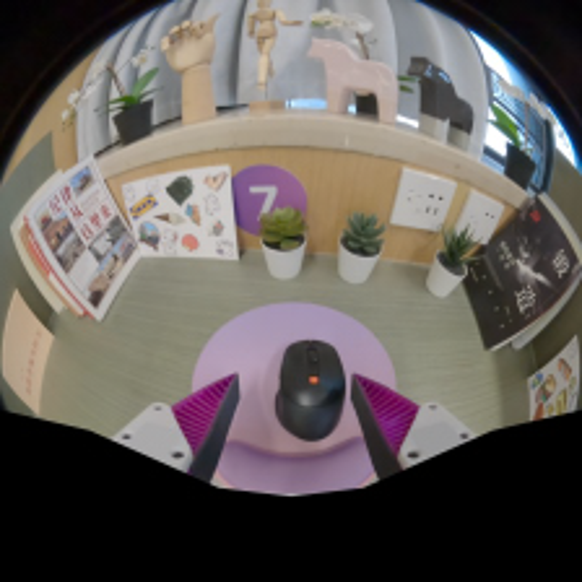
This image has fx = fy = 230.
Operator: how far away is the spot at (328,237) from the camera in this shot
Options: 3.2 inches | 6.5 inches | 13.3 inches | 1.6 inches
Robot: 13.3 inches
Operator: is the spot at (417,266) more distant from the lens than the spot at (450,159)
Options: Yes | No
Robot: Yes
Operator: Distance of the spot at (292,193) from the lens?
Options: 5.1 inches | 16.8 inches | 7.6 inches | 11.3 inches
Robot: 11.3 inches
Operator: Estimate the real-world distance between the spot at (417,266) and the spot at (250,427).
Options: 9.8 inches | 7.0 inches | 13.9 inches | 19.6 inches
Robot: 13.9 inches
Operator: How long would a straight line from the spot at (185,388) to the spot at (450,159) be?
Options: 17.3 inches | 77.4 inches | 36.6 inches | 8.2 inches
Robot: 17.3 inches
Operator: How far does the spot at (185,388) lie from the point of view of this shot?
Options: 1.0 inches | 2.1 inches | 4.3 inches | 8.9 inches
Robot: 8.9 inches
